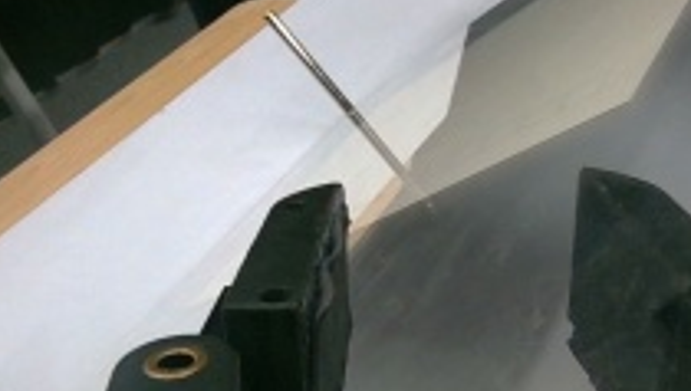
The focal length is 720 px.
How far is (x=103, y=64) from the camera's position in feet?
8.275

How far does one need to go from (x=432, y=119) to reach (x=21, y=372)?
22.5 cm

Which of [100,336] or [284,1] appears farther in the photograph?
[284,1]

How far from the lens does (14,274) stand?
0.366 m

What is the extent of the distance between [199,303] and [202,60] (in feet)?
1.011

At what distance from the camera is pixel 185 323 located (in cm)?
30.0

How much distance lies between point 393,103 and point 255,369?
0.332 meters

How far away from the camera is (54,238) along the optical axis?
384 millimetres

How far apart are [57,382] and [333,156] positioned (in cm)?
16.8

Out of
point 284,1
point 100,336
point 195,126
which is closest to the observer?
point 100,336

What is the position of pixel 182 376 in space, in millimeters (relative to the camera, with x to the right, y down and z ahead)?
(-17, 19, 77)

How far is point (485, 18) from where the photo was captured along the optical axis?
0.467 m

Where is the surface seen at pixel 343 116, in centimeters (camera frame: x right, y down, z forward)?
(0.0, -4.3, 40.9)

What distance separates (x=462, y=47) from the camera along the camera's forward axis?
0.440m

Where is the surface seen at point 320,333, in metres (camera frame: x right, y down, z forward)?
(-0.003, 0.018, 0.093)

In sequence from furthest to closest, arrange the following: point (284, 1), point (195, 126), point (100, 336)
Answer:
point (284, 1), point (195, 126), point (100, 336)

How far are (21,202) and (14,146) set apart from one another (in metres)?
1.831

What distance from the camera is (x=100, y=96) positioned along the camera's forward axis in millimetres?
2298

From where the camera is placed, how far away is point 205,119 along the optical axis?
17.63 inches

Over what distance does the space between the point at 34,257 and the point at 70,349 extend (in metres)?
0.084

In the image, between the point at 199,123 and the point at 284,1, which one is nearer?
the point at 199,123

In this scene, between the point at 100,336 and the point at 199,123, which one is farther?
the point at 199,123

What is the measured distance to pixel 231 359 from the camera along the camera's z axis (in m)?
0.079
